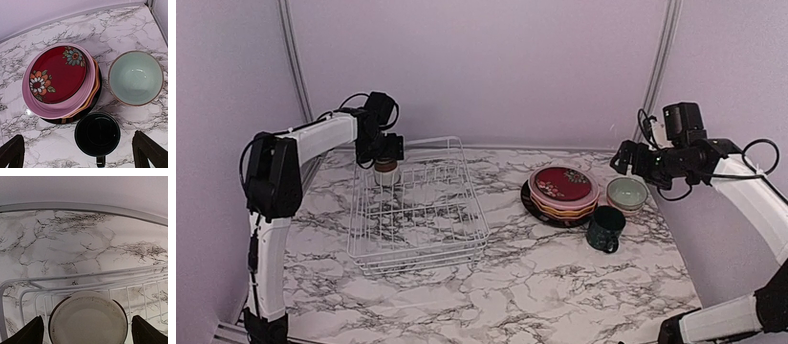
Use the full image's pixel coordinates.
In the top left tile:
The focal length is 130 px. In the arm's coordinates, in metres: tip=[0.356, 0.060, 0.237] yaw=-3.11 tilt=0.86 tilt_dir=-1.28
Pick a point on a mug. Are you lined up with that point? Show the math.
Mug: pixel (97, 133)
Spot straight below the gripper: (102, 129)
Gap right in the image ~ -0.014 m
Gap up in the image ~ -0.010 m
Image right, in the arm's axes = (cos(yaw), sin(yaw)) = (cos(-3.11), sin(-3.11)) = (-1.000, -0.032)
Image up, in the arm's axes = (-sin(yaw), cos(yaw)) = (0.032, -1.000)
Move = gap right * image right + gap up * image up = -0.014 * (-1.000, -0.032) + (-0.010) * (0.032, -1.000) = (0.014, 0.010) m
New position = tip + move = (0.356, 0.060) + (0.014, 0.010) = (0.370, 0.070) m
Length of the move = sqrt(0.014**2 + 0.010**2) = 0.017 m
Lined up (within 0.02 m)? 0.017 < 0.02, so yes
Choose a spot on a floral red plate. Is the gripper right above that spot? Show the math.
Floral red plate: pixel (58, 74)
Spot straight below the gripper: (102, 129)
Gap right in the image ~ -0.099 m
Gap up in the image ~ 0.136 m
Image right, in the arm's axes = (cos(yaw), sin(yaw)) = (cos(-3.11), sin(-3.11)) = (-1.000, -0.032)
Image up, in the arm's axes = (-sin(yaw), cos(yaw)) = (0.032, -1.000)
Move = gap right * image right + gap up * image up = -0.099 * (-1.000, -0.032) + 0.136 * (0.032, -1.000) = (0.103, -0.133) m
New position = tip + move = (0.356, 0.060) + (0.103, -0.133) = (0.459, -0.073) m
Length of the move = sqrt(0.103**2 + (-0.133)**2) = 0.168 m
Lined up (within 0.02 m)? 0.168 >= 0.02, so no
